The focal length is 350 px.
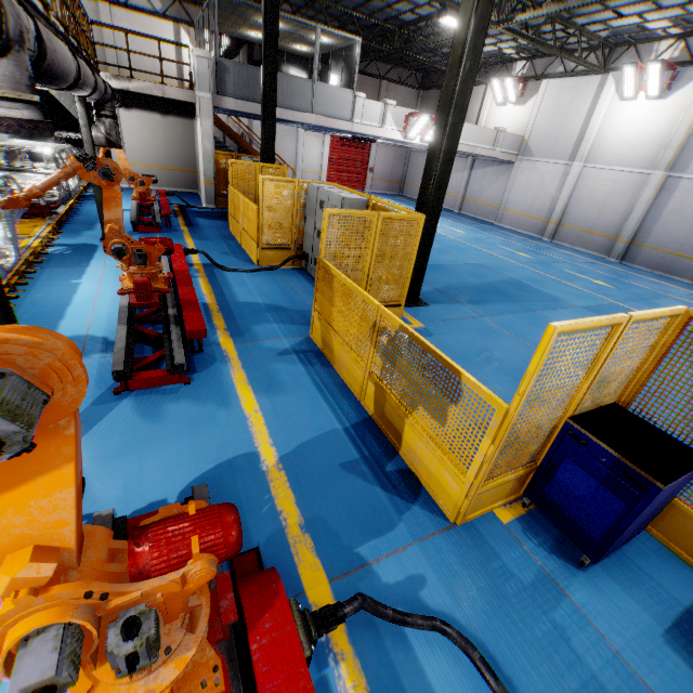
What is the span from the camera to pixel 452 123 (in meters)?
6.70

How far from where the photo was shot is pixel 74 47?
7.46 meters

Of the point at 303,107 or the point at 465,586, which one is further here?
the point at 303,107

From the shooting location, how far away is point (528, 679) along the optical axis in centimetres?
249

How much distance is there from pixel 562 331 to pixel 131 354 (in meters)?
5.03

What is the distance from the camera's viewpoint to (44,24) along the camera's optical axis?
5.31m

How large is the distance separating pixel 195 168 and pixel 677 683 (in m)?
21.5

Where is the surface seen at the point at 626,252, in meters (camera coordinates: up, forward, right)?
(4.65, 17.20, 13.90)

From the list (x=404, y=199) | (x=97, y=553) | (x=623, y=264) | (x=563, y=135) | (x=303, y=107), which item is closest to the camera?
(x=97, y=553)

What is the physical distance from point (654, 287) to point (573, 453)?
1507cm

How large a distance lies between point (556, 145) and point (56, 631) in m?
25.6

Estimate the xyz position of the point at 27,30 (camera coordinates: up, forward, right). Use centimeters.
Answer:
(204, 224, -206)

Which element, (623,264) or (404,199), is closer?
(623,264)

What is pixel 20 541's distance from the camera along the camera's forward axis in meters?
1.44

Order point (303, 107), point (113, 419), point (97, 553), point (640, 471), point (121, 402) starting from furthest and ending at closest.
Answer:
point (303, 107), point (121, 402), point (113, 419), point (640, 471), point (97, 553)

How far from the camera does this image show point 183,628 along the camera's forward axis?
75.5 inches

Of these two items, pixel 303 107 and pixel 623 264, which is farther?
pixel 623 264

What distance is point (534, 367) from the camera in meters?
2.54

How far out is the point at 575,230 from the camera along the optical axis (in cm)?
1917

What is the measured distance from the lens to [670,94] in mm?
15109

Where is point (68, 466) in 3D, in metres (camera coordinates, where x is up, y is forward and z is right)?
(-0.49, 1.43, -1.15)

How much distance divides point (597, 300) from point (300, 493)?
11747mm

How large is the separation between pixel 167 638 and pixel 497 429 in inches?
101
